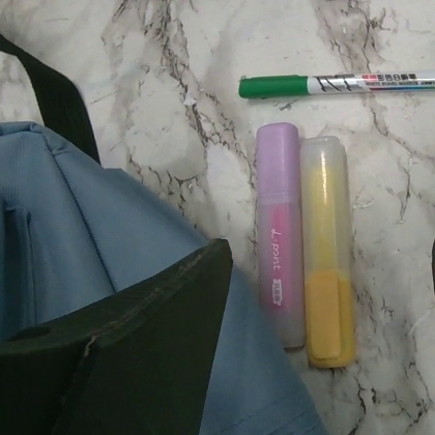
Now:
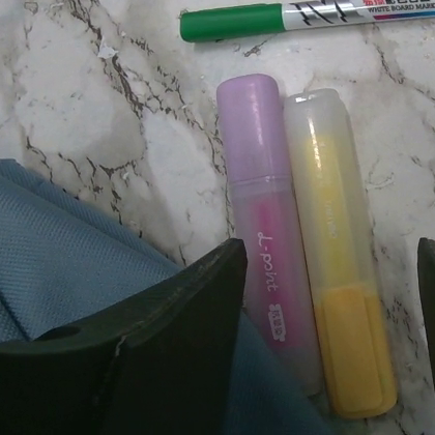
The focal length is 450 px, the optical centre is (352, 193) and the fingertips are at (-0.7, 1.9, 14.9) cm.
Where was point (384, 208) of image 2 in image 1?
[364, 222]
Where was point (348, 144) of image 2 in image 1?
[343, 175]
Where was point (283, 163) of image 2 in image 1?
[295, 184]
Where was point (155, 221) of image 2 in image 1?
[206, 218]
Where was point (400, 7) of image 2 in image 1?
[388, 83]
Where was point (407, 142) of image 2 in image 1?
[385, 177]
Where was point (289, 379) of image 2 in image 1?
[273, 339]
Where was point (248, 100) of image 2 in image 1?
[276, 140]
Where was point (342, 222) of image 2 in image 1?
[330, 228]
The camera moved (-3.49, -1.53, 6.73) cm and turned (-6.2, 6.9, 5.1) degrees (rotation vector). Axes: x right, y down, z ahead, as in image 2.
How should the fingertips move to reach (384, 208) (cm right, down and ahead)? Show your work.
Match in image 1: (364, 222)
Lens distortion: small
Without the rotation = (364, 222) rotated by (6.2, -6.9, -5.1) degrees = (310, 175)
Parallax in x = 310 - 384 = -74 px
Pixels from centre = 310 - 352 = -42 px
Depth = (focal length × move right - pixels from centre × move ahead) / parallax = (450 × (-3.49) - (-42) × 6.73) / (-74) = (-1570.5 - (-282.66)) / (-74) = -1287.84 / (-74) = 17.4 cm
Right of the camera = (x - centre x) × depth / focal length = (384 - 352) × 17.4 / 450 = 1.2 cm
Down from the camera = (y - centre y) × depth / focal length = (208 - 193) × 17.4 / 450 = 0.6 cm
From the fingertips = (right, down, depth) - fingertips = (1.2, 0.6, 17.4) - (-0.7, 1.9, 14.9) = (1.9, -1.3, 2.5) cm
Between the fingers? no
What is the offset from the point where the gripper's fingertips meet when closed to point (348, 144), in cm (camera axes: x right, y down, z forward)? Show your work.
Match in image 1: (343, 175)
Lens distortion: small
Without the rotation = (343, 175) rotated by (6.2, -6.9, -5.1) degrees = (284, 129)
Parallax in x = 284 - 348 = -64 px
Pixels from centre = 284 - 352 = -68 px
Depth = (focal length × move right - pixels from centre × move ahead) / parallax = (450 × (-3.49) - (-68) × 6.73) / (-64) = (-1570.5 - (-457.64)) / (-64) = -1112.86 / (-64) = 17.4 cm
Right of the camera = (x - centre x) × depth / focal length = (348 - 352) × 17.4 / 450 = -0.2 cm
Down from the camera = (y - centre y) × depth / focal length = (144 - 193) × 17.4 / 450 = -1.9 cm
From the fingertips = (right, down, depth) - fingertips = (-0.2, -1.9, 17.4) - (-0.7, 1.9, 14.9) = (0.5, -3.8, 2.5) cm
Between the fingers? no
